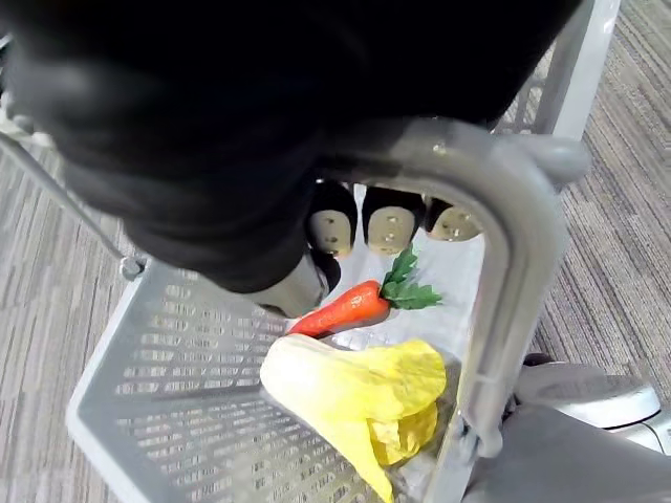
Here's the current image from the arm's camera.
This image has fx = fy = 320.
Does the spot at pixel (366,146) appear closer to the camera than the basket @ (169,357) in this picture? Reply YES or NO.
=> YES
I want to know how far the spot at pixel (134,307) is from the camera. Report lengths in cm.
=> 26.3
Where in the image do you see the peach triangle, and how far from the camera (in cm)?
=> Not found
